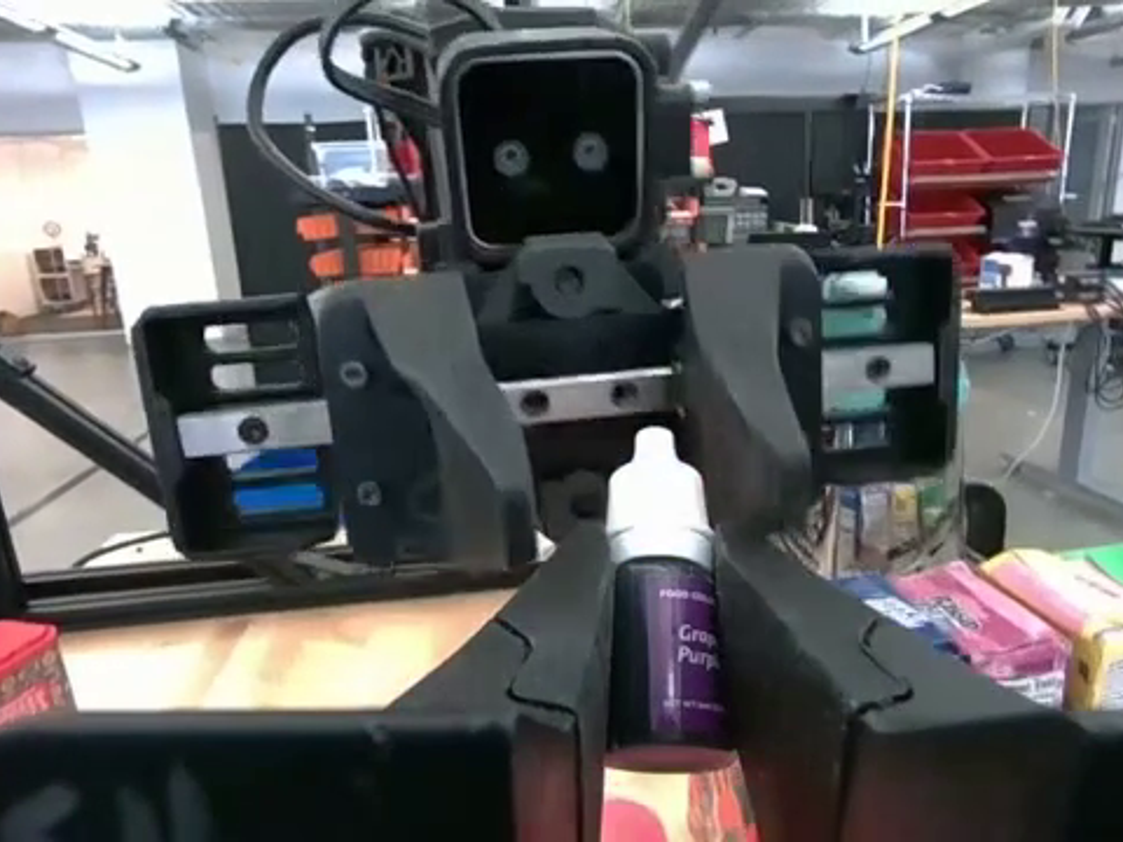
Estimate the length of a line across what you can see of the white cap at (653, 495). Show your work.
True size ≈ 1.4 cm
Endpoints: (609, 495), (703, 495)
Size in the image = 703 - 609 = 94 px
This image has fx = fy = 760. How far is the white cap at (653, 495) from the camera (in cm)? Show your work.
Distance from the camera = focal length · true size / size in the image = 760 · 1.4 / 94 = 11.3 cm
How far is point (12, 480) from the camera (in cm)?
328.7
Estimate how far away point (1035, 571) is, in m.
0.329
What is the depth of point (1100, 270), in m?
2.744
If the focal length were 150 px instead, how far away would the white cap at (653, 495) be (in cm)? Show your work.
Distance from the camera = focal length · true size / size in the image = 150 · 1.4 / 94 = 2.2 cm
